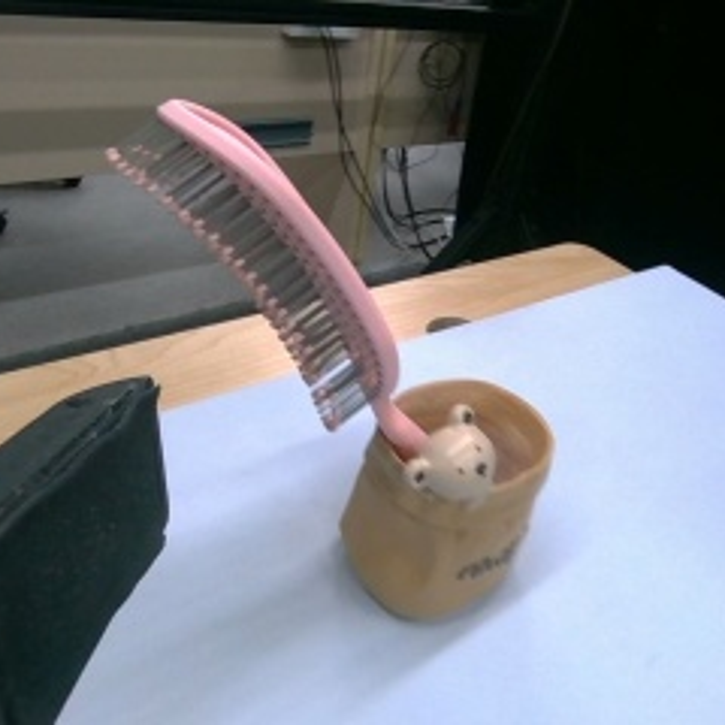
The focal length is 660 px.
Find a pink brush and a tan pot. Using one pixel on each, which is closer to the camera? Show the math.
Pink brush: at (191, 158), depth: about 17.5 cm
Tan pot: at (433, 548), depth: about 25.8 cm
Depths: 17.5 < 25.8
Answer: pink brush
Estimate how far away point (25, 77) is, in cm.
114.2
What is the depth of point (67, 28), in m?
1.139
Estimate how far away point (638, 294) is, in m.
0.577
